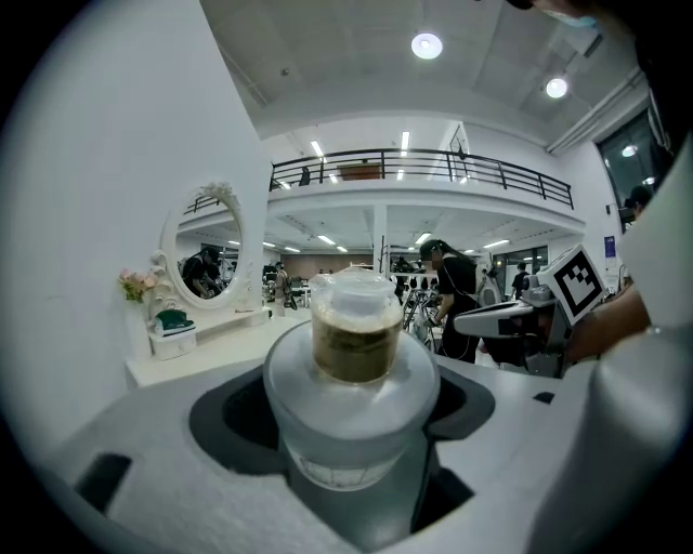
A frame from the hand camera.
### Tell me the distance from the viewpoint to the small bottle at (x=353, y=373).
7.3cm

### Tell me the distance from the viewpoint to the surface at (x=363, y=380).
7.3cm

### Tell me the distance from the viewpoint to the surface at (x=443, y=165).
266.8cm

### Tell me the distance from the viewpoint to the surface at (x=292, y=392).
6.6cm

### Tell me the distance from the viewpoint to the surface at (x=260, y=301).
120.3cm

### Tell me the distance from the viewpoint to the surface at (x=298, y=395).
6.5cm

